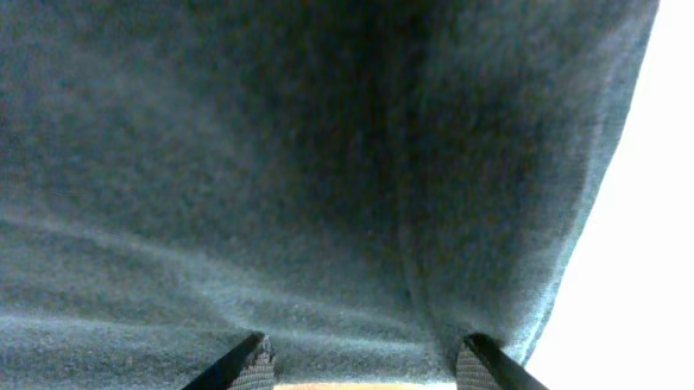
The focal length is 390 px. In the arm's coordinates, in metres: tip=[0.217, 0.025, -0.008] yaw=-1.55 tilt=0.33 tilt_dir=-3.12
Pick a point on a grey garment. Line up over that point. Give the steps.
Grey garment: at (295, 170)
Going straight down, the gripper lands at: (364, 330)
Gap right in the picture ≈ -0.015 m
Gap up in the picture ≈ 0.039 m
Picture right, in the arm's axes = (cos(yaw), sin(yaw)) = (cos(-1.55), sin(-1.55)) = (0.021, -1.000)
Picture up, in the arm's axes = (-sin(yaw), cos(yaw)) = (1.000, 0.021)
Move = gap right × picture right + gap up × picture up = -0.015 × (0.021, -1.000) + 0.039 × (1.000, 0.021) = (0.039, 0.016) m
New position = tip + move = (0.217, 0.025) + (0.039, 0.016) = (0.256, 0.041) m
Length of the move = √(0.039² + 0.016²) = 0.042 m
Lined up already (within 0.02 m)? 0.042 ≥ 0.02, so no
